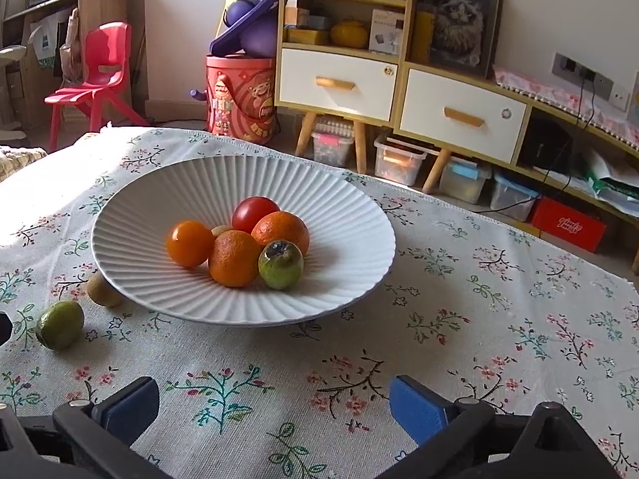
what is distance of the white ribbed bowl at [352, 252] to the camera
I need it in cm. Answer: 26.0 cm.
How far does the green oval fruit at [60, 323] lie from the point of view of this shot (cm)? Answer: 20.5 cm.
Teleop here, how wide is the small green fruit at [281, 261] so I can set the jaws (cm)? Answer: 2.6 cm.
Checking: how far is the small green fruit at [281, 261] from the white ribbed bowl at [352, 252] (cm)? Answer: 6.6 cm.
